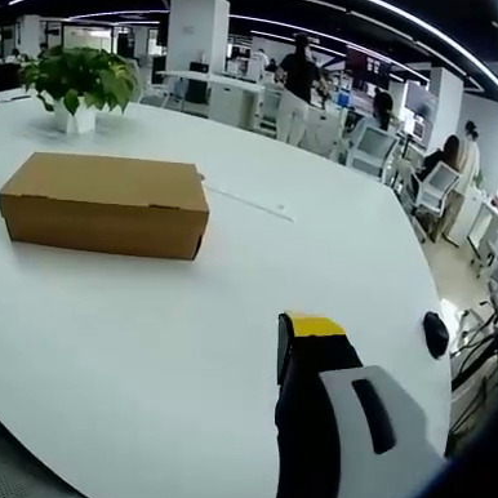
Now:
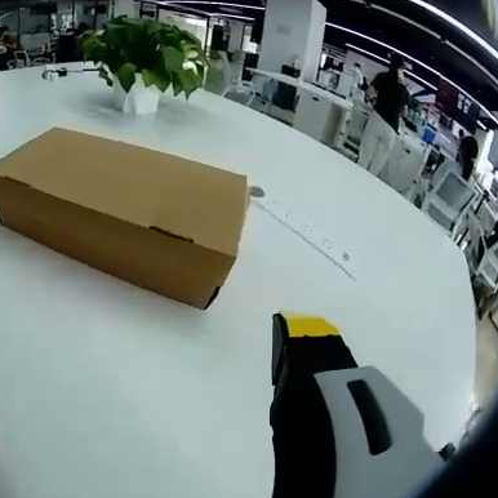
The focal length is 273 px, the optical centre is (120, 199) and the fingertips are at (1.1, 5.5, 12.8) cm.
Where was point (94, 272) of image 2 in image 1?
[102, 256]
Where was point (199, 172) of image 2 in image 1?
[159, 166]
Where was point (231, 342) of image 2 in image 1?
[218, 277]
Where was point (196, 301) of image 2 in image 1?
[185, 254]
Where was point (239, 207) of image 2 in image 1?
[199, 184]
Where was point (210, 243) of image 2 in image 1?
[191, 207]
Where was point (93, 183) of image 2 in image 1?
[94, 188]
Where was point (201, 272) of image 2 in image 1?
[187, 231]
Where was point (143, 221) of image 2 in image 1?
[142, 202]
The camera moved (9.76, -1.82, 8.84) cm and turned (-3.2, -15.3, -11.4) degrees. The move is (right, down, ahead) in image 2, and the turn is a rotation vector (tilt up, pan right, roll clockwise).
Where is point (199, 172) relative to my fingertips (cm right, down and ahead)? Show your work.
Match in image 1: (159, 166)
Lens distortion: small
With the camera's turn undone = (159, 166) rotated by (3.2, 15.3, 11.4) degrees = (247, 164)
Parallax in x = 247 − 199 = 48 px
Pixels from centre = 247 − 120 = 127 px
Depth = (focal length × move right − pixels from centre × move ahead) / parallax = (273 × 9.76 − 127 × 8.84) / 48 = (2664.48 − 1122.68) / 48 = 1541.8 / 48 = 32.1 cm
Right of the camera ≈ 9.6 cm
Down from the camera ≈ -3.3 cm
From the fingertips = (right, down, depth) − fingertips = (9.6, -3.3, 32.1) − (1.1, 5.5, 12.8) = (8.5, -8.8, 19.3) cm
Between the fingers? no
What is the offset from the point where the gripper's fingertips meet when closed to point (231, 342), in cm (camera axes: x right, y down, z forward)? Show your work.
Match in image 1: (218, 277)
Lens distortion: too large to triangulate
Depth by eye ≈ 23.3 cm
Right of the camera ≈ 11.3 cm
Down from the camera ≈ 14.6 cm
From the fingertips = (right, down, depth) − fingertips = (11.3, 14.6, 23.3) − (1.1, 5.5, 12.8) = (10.2, 9.1, 10.5) cm
Between the fingers? no
